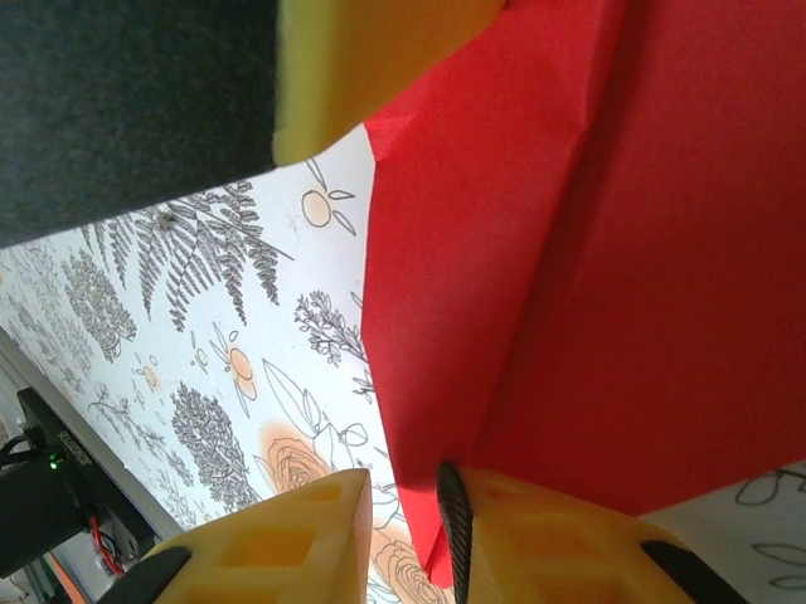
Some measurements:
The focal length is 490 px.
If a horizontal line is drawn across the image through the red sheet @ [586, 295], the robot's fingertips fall below it.
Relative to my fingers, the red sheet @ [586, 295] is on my right.
